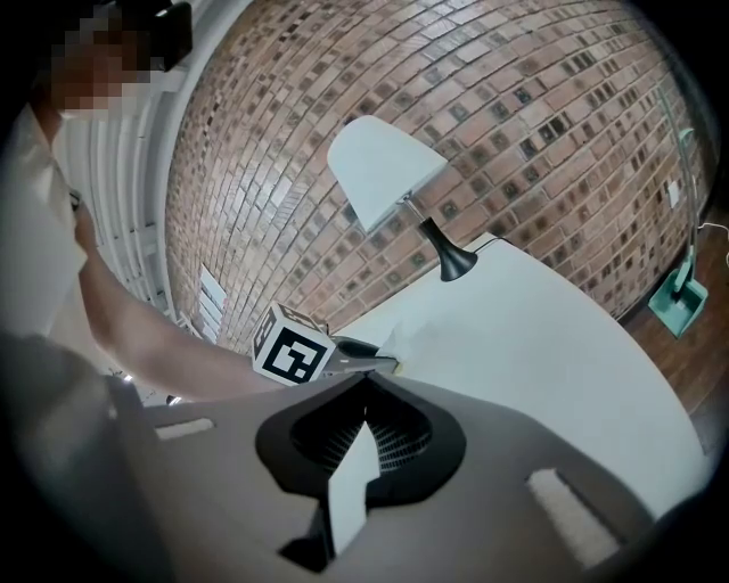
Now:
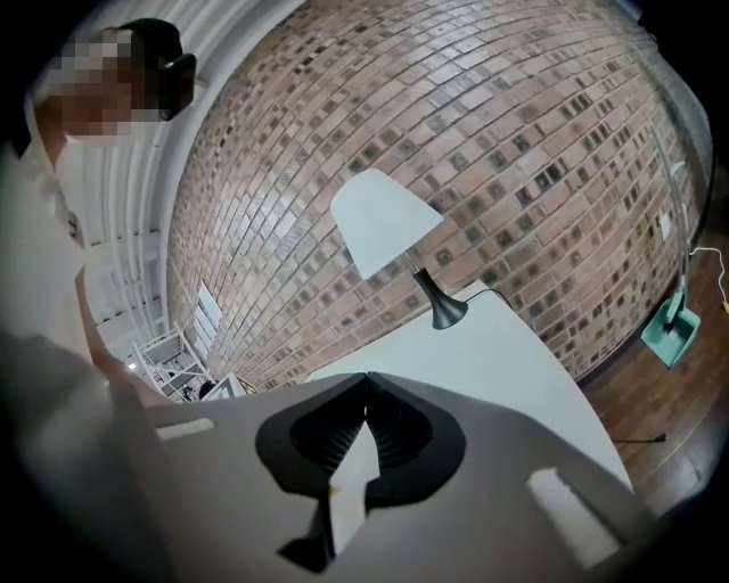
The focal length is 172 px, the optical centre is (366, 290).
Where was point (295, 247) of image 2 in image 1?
[293, 213]
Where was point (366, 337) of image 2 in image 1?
[372, 300]
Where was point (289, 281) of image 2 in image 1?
[290, 250]
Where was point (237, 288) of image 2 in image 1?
[238, 265]
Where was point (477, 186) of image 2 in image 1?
[480, 136]
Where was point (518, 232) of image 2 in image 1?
[525, 184]
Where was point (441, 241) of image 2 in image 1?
[446, 193]
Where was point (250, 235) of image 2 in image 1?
[246, 207]
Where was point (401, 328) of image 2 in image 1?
[408, 287]
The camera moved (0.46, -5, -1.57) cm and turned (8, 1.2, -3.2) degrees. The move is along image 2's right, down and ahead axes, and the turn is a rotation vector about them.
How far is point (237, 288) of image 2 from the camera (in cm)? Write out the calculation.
In image 1: (238, 265)
Lens distortion: too large to triangulate
Estimated depth ≈ 78.9 cm
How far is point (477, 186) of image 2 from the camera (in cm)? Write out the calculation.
In image 1: (480, 136)
Lens distortion: too large to triangulate
Estimated depth ≈ 36.7 cm
